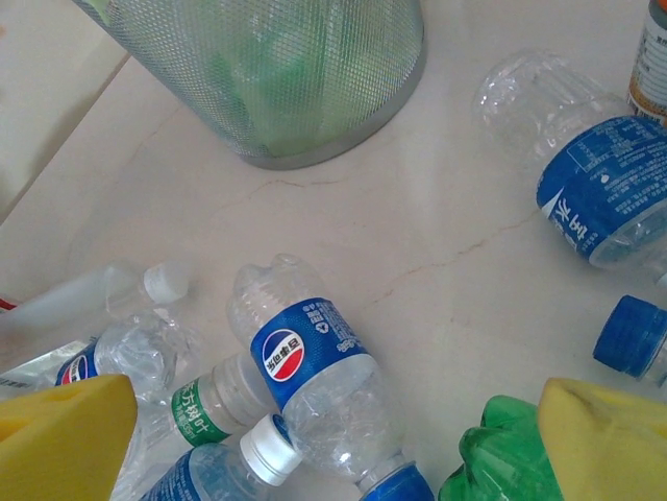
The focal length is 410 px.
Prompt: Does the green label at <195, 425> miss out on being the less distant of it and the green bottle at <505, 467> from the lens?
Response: yes

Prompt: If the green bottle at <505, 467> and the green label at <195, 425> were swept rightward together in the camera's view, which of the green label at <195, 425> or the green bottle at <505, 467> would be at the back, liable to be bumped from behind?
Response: the green label

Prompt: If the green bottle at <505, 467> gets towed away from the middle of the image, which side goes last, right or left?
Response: left

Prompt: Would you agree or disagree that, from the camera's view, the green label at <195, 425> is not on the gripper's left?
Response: disagree

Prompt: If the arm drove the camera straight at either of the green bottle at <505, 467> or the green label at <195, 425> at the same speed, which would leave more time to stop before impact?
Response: the green label

